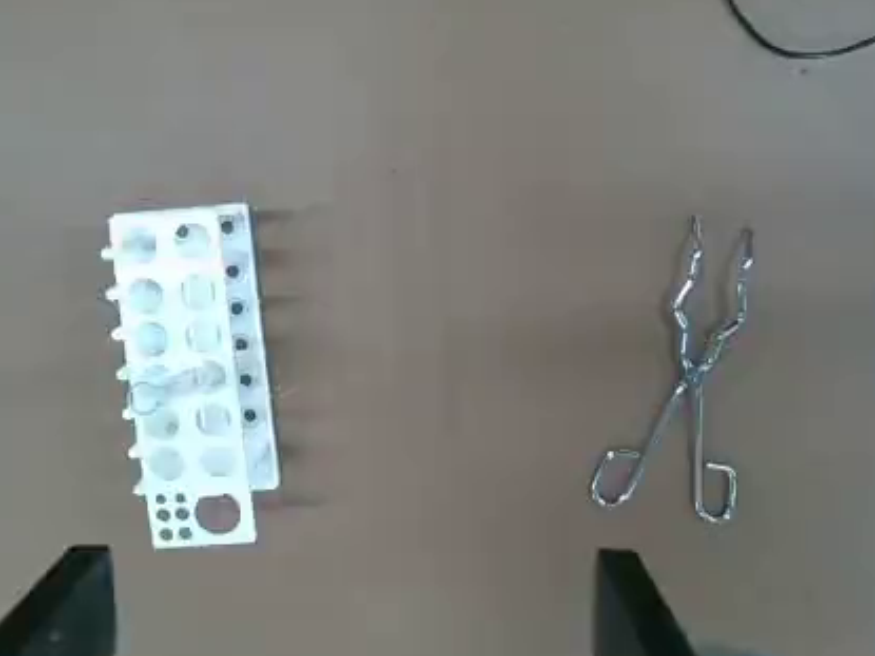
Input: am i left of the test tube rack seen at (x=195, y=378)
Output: no
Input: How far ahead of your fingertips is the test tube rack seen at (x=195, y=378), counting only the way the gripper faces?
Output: 36.7 centimetres
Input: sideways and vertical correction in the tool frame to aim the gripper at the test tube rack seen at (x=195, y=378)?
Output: left by 13.3 centimetres, then down by 5.1 centimetres
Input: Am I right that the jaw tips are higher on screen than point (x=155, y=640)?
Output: yes
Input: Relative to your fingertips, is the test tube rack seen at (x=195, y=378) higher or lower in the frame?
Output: higher
